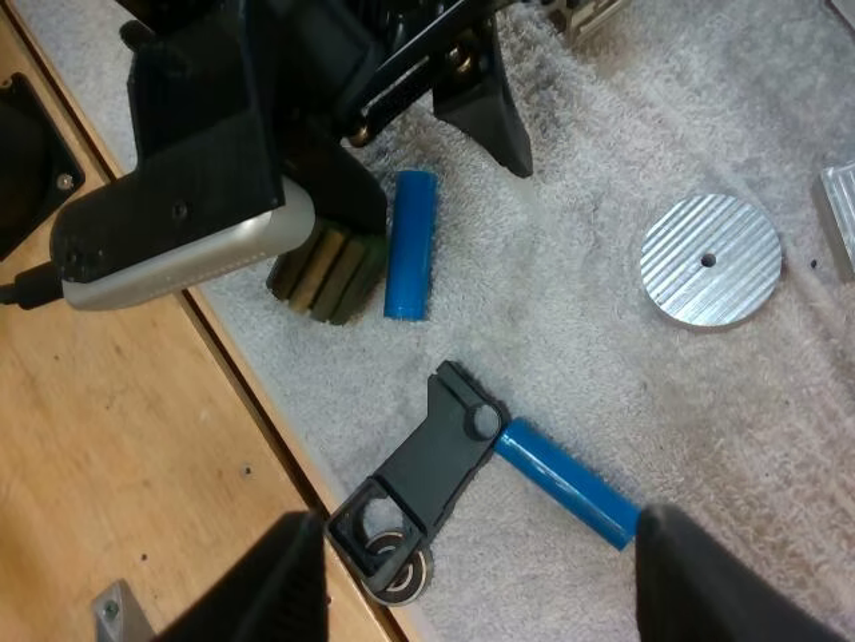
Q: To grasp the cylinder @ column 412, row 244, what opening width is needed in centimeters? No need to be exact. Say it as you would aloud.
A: Two centimetres.
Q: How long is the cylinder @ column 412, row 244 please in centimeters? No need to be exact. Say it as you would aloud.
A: Six centimetres.
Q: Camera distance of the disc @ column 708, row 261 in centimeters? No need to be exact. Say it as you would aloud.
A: Thirty centimetres.
